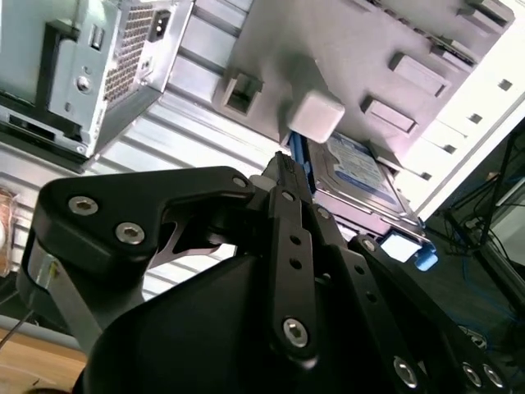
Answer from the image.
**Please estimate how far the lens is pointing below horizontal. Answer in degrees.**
around 58°

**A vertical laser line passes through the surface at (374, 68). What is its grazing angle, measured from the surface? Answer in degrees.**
around 87°

